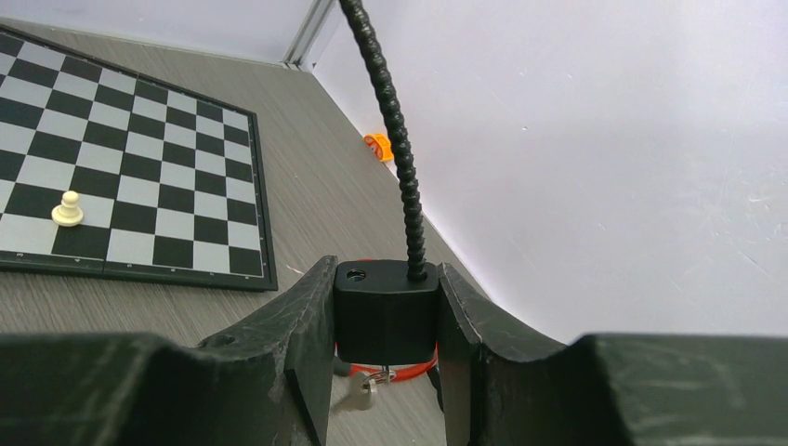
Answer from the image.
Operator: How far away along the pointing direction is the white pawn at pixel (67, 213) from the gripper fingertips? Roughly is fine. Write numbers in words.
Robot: Fourteen centimetres.
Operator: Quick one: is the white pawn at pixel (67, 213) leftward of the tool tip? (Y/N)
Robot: Y.
